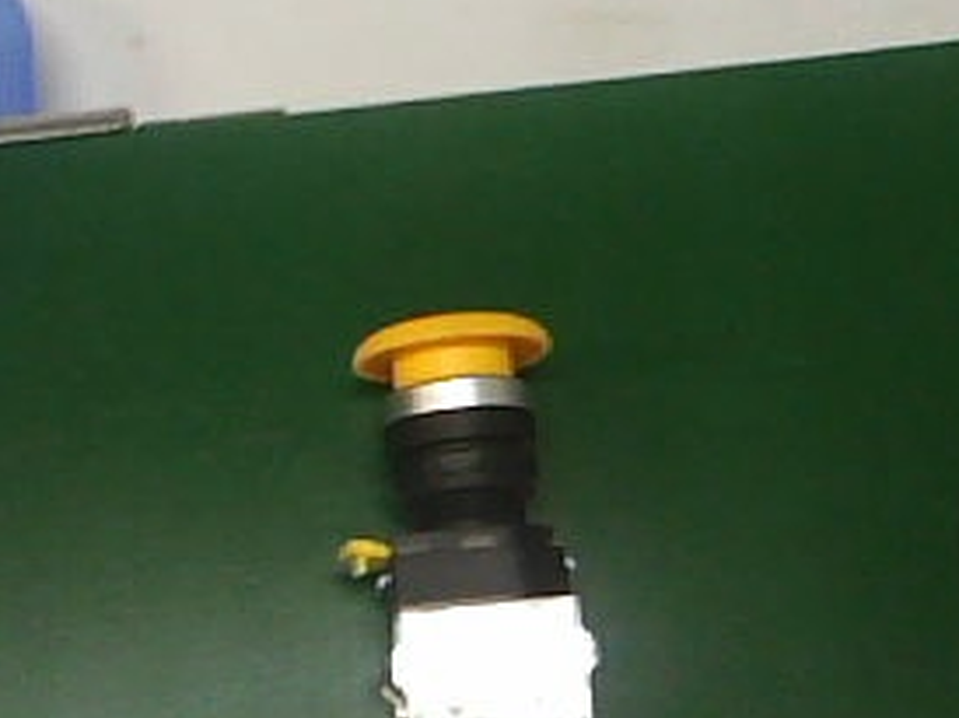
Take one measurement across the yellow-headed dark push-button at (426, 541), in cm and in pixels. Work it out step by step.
True size ≈ 3.8 cm
Edge pixels: (339, 554), (537, 525)
Apparent size = √((537 − 339)² + (554 − 525)²) = 200 px
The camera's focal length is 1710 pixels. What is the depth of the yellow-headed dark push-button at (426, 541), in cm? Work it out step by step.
Depth = focal length × true size ÷ apparent size = 1710 × 3.8 ÷ 200 = 32.5 cm
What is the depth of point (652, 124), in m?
0.373
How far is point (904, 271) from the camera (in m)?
0.361
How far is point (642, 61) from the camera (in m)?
0.452
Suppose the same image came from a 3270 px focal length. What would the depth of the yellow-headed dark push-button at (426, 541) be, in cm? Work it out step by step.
Depth = focal length × true size ÷ apparent size = 3270 × 3.8 ÷ 200 = 62.1 cm
